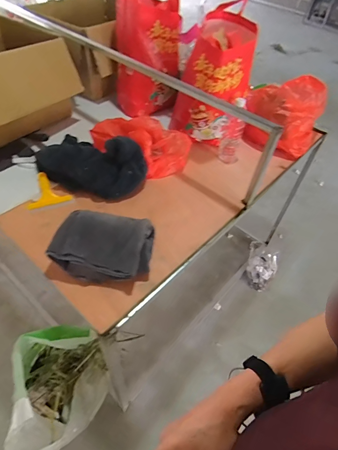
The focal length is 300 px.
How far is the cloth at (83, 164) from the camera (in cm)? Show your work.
Opposite edges: (35, 164), (147, 169)
Real size ≈ 35.8 cm
Size in the image = sqrt((147 - 35)^2 + (169 - 164)^2) = 112 px
Depth = focal length * real size / size in the image = 300 * 35.8 / 112 = 95.9 cm
